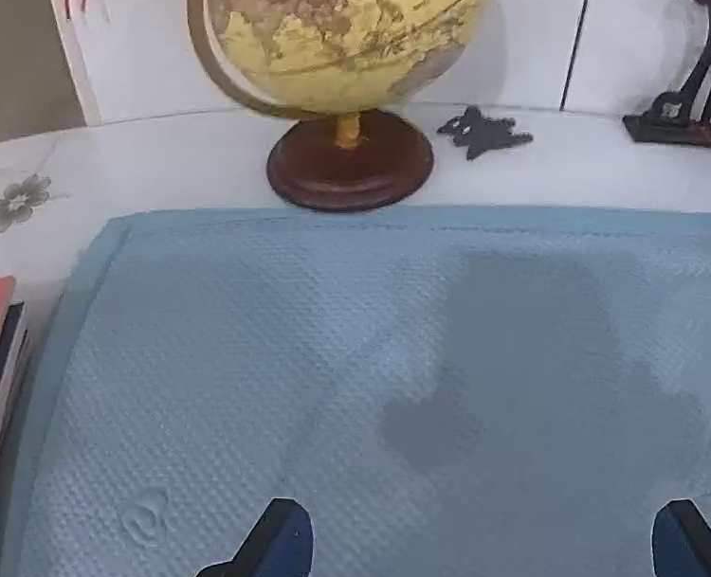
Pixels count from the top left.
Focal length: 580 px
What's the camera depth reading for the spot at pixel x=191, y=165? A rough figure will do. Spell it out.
fifty-one centimetres
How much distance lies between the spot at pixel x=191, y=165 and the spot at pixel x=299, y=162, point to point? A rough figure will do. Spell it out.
eleven centimetres
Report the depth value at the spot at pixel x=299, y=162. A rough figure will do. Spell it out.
forty-seven centimetres
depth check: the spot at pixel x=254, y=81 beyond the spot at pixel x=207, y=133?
no
